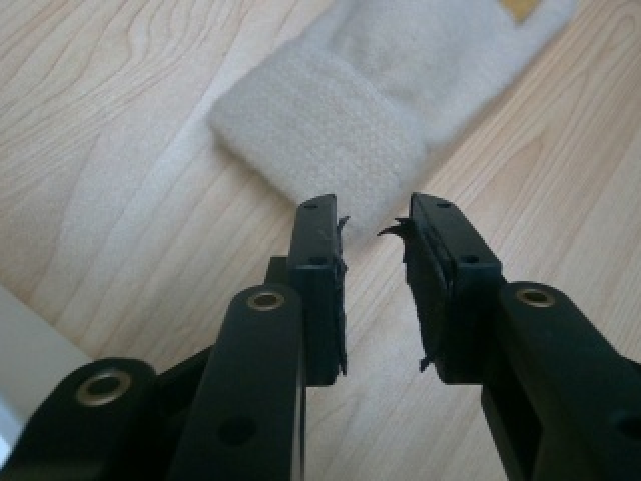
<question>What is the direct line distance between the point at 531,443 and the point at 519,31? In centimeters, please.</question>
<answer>I get 21.1 centimeters.</answer>
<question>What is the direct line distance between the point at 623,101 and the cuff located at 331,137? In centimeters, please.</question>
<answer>I get 16.3 centimeters.</answer>
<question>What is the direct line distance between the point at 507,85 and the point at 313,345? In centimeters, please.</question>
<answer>I get 17.8 centimeters.</answer>
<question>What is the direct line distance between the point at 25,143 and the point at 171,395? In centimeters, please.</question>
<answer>I get 13.9 centimeters.</answer>
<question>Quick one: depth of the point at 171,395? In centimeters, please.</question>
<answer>The depth is 6.7 centimeters.</answer>
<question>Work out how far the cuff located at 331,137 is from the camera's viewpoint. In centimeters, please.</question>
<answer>I'd say 16.6 centimeters.</answer>
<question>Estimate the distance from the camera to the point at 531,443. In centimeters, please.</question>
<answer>Approximately 6.5 centimeters.</answer>
